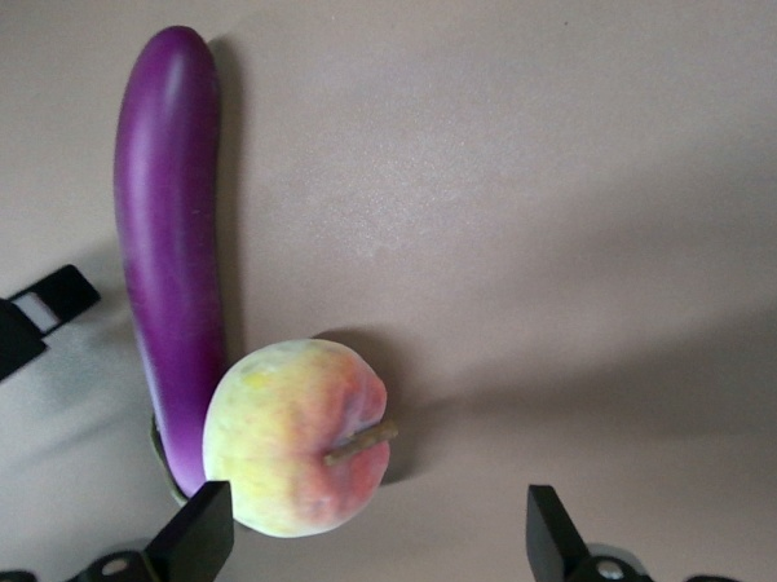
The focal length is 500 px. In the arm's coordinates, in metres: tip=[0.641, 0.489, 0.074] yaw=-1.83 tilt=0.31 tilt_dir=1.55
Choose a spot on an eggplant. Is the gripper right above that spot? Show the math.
Eggplant: at (168, 122)
Spot straight below the gripper: (439, 412)
Error right in the picture ~ -0.104 m
Error up in the picture ~ 0.129 m
Picture right, in the arm's axes = (cos(yaw), sin(yaw)) = (cos(-1.83), sin(-1.83)) = (-0.256, -0.967)
Picture up, in the arm's axes = (-sin(yaw), cos(yaw)) = (0.967, -0.256)
Move = error right * picture right + error up * picture up = -0.104 * (-0.256, -0.967) + 0.129 * (0.967, -0.256) = (0.151, 0.068) m
Target = tip + move = (0.641, 0.489) + (0.151, 0.068) = (0.792, 0.557) m
Distance to move = sqrt(0.151**2 + 0.068**2) = 0.166 m
Lined up (within 0.02 m)? 0.166 >= 0.02, so no
